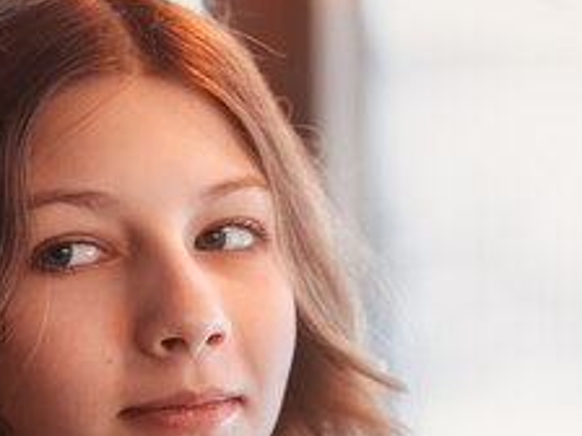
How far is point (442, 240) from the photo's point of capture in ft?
9.10

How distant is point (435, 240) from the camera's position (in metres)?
2.79

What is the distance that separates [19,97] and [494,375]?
6.37ft

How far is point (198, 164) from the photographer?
2.62 ft

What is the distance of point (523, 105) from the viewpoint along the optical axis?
2.65m

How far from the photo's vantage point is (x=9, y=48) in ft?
2.68

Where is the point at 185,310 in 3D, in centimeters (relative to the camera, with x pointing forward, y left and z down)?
(76, 4, 3)

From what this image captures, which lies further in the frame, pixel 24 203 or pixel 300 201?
pixel 300 201

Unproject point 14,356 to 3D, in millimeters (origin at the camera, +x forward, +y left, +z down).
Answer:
(772, 104, 52)

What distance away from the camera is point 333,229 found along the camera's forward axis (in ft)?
3.30

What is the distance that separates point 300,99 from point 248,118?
83.2 inches

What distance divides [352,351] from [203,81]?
0.19m

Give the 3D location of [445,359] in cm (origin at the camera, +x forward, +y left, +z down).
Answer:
(274, -20, 19)

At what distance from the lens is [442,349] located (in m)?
2.74

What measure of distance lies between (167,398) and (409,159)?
6.89 ft

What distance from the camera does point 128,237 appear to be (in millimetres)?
775

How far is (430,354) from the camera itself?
2.75 m

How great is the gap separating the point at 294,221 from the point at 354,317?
103 mm

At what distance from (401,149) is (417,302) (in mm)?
225

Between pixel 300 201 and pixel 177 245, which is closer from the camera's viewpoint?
pixel 177 245
